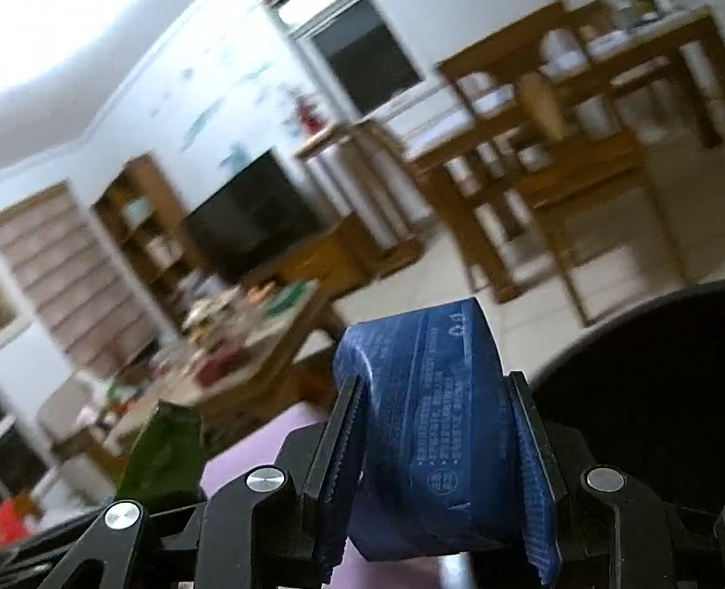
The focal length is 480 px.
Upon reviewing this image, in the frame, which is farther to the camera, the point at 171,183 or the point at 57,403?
the point at 171,183

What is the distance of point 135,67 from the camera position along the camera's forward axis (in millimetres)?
4015

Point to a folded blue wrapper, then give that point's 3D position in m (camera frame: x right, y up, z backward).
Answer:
(426,448), at (0.014, -0.036, -0.107)

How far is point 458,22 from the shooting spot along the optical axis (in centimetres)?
311.1

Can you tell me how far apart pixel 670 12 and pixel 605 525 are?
7.211ft

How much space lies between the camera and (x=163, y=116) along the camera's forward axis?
4.161m

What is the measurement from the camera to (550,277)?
79.70 inches

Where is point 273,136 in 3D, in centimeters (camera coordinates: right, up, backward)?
(-79.1, 133.9, -394.8)

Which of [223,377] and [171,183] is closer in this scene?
[223,377]

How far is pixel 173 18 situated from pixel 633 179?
4167 millimetres

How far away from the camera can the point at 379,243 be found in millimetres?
3757

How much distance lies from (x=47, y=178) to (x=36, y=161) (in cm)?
23.5

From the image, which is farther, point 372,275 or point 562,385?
point 372,275

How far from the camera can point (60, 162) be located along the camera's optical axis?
14.162 ft

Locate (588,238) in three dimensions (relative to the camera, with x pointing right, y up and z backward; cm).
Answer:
(106.0, 26.2, -207.9)

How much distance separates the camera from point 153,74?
13.041ft

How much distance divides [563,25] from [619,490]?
1390mm

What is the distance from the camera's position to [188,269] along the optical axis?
457.6 cm
